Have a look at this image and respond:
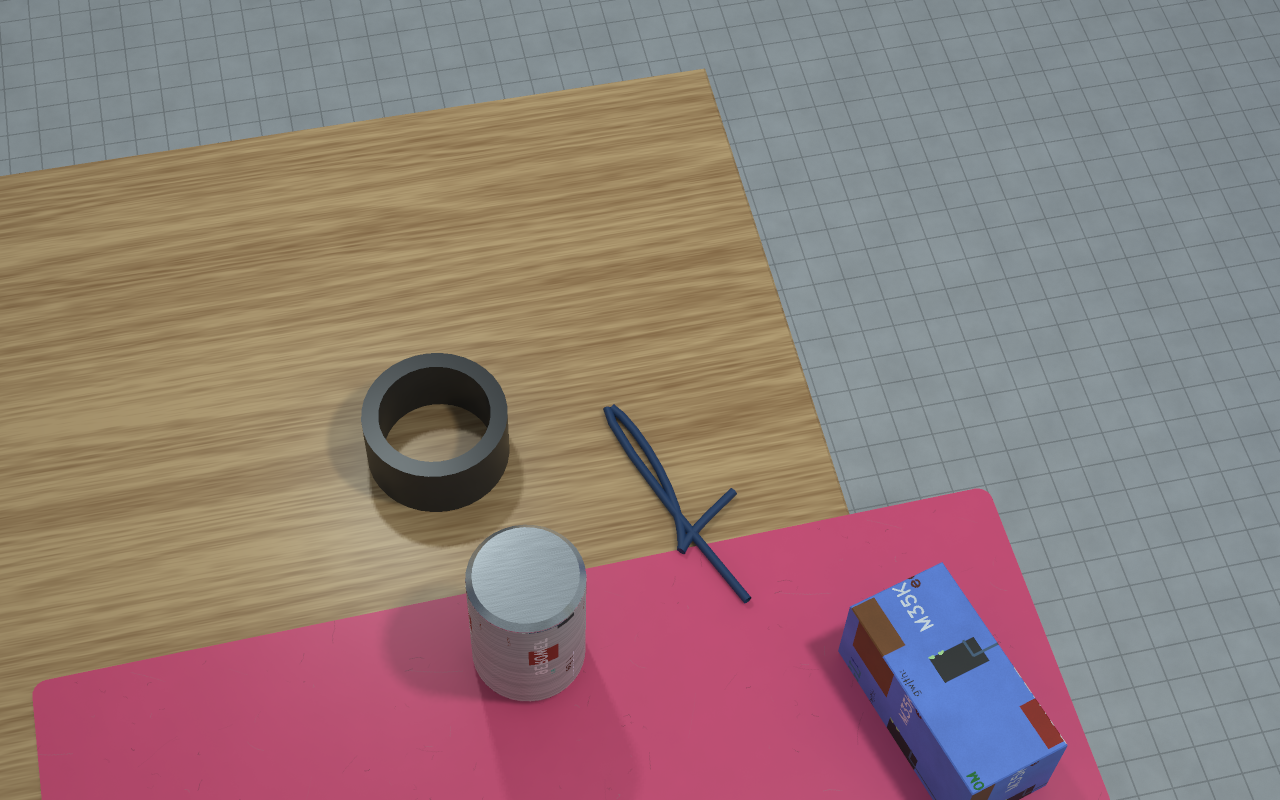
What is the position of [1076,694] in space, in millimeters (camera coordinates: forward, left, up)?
(2087, -461, -311)

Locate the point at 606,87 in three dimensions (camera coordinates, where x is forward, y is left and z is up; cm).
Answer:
(156.1, 2.6, 24.7)

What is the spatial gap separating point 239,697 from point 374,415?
20.7 cm

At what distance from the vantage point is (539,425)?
1.391m

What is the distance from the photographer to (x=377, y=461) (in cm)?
132.6

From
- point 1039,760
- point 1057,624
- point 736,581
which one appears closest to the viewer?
point 1039,760

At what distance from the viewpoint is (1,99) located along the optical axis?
2481mm

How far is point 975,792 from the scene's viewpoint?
118.2cm

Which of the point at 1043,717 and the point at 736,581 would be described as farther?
the point at 736,581

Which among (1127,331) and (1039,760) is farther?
(1127,331)

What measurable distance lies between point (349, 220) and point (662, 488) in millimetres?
329

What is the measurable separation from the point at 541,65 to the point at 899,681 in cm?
147.8

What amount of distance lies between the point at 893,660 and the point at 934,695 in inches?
1.31

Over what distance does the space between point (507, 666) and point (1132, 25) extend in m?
1.692

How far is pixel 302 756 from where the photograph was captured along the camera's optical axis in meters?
1.253

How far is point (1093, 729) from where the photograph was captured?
2.066m

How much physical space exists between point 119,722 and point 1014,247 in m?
1.441

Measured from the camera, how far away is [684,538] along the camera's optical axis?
52.69 inches

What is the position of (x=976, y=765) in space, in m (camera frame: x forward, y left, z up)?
(1.191, -0.203, -0.220)

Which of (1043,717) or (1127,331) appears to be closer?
(1043,717)

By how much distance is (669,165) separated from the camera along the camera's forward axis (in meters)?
1.520

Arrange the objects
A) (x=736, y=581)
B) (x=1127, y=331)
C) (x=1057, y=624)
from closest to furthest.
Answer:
1. (x=736, y=581)
2. (x=1057, y=624)
3. (x=1127, y=331)

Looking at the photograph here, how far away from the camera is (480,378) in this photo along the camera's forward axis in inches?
53.28
